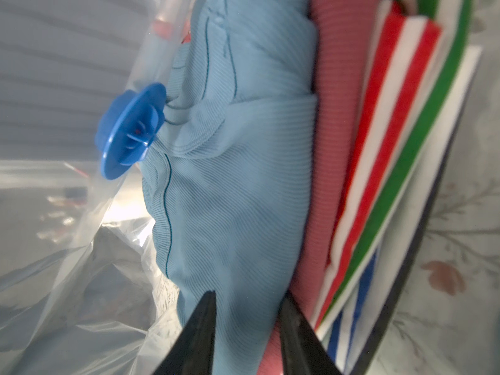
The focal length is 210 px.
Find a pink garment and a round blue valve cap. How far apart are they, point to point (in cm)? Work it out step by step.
Pink garment: pixel (336, 130), depth ≈ 7.3 cm
Round blue valve cap: pixel (132, 121), depth ≈ 10.4 cm
Difference across the image ≈ 8.9 cm
Depth difference = 10.4 - 7.3 = 3.1 cm
Straight-line distance = √(difference across the image² + depth difference²) = √(8.9² + 3.1²) = 9.4 cm
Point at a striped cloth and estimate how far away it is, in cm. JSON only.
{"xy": [371, 202], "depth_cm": 7.5}
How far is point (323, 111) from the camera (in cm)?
7.5
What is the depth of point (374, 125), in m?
0.070
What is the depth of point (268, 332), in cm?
9.4
